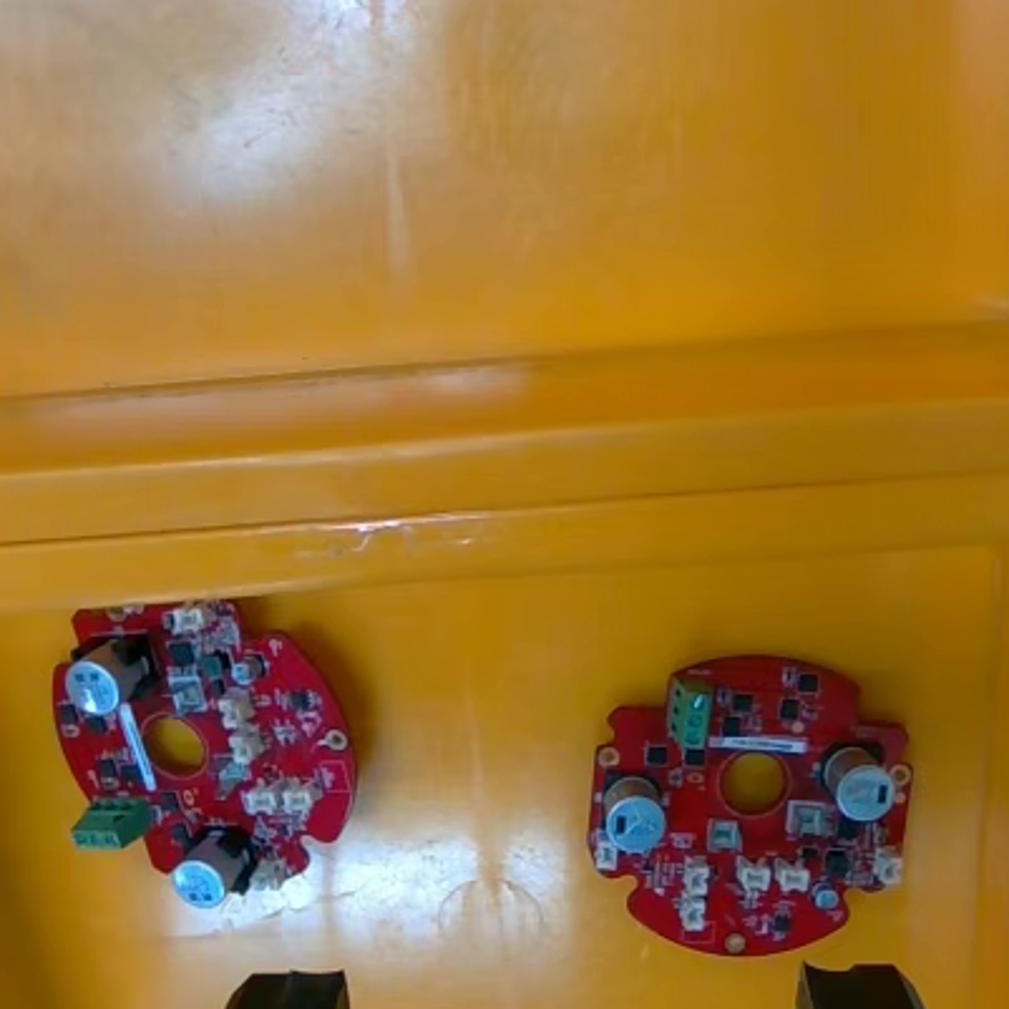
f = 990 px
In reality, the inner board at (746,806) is 3.5 in wide.
